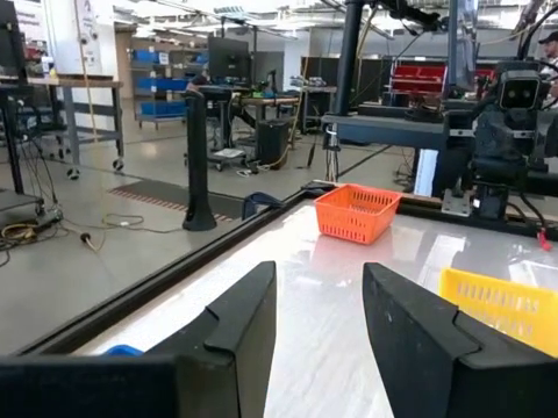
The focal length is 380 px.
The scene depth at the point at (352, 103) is 4.4 ft.
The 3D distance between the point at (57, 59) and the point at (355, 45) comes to 14.4 ft.
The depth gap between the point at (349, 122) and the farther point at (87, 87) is 9.0 ft.
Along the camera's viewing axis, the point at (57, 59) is 14.2 ft out.
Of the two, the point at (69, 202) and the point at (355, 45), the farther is the point at (69, 202).
